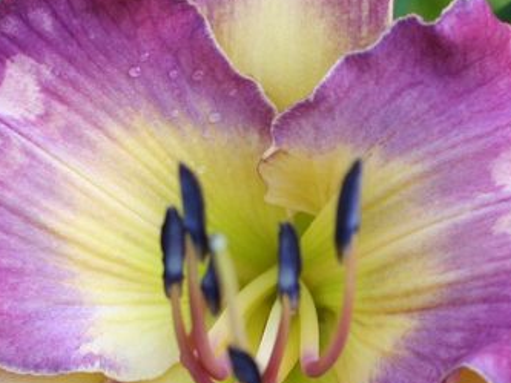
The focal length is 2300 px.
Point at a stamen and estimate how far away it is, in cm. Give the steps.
Location: (349, 274)
Edges: (321, 374), (359, 160)
Size in the image = √((359 − 321)² + (374 − 160)²) = 217 px
Physical size ≈ 2.6 cm
Depth = focal length × physical size ÷ size in the image = 2300 × 2.6 ÷ 217 = 27.6 cm
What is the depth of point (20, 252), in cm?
29.1
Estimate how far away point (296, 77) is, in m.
0.294
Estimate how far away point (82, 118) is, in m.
0.292
